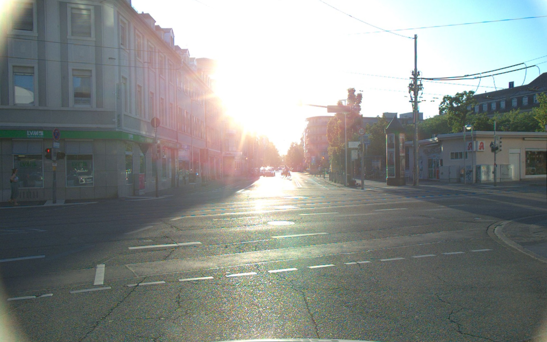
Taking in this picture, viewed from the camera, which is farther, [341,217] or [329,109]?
[329,109]

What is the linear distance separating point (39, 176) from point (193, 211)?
12.9 m

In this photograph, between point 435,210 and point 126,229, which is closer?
point 126,229

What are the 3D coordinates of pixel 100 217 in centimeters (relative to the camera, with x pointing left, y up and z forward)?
(604, -159, 1567)

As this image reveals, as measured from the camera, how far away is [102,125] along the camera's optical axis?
2644 centimetres

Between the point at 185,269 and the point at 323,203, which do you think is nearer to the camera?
the point at 185,269

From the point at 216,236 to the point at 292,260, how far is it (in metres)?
3.23

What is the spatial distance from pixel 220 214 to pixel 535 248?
9.56 metres

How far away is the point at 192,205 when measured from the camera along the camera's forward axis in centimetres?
1985

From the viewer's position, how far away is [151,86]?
34.0 metres

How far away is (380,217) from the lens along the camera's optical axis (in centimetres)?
1376

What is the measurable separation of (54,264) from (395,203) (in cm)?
1374

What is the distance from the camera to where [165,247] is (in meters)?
9.26

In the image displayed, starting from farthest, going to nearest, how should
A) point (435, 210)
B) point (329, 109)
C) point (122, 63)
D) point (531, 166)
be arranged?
point (531, 166)
point (329, 109)
point (122, 63)
point (435, 210)

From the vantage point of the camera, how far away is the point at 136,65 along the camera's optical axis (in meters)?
30.5

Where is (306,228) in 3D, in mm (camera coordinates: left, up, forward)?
(-740, -1478, 11774)

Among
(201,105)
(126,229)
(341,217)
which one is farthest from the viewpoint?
(201,105)

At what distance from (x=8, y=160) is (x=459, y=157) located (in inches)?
1316

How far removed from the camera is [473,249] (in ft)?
28.5

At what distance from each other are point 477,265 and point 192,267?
4526mm

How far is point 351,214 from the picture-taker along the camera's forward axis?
48.8 feet

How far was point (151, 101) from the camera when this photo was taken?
34804mm

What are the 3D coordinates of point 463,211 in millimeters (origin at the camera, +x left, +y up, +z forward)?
(-6162, -1386, 15319)
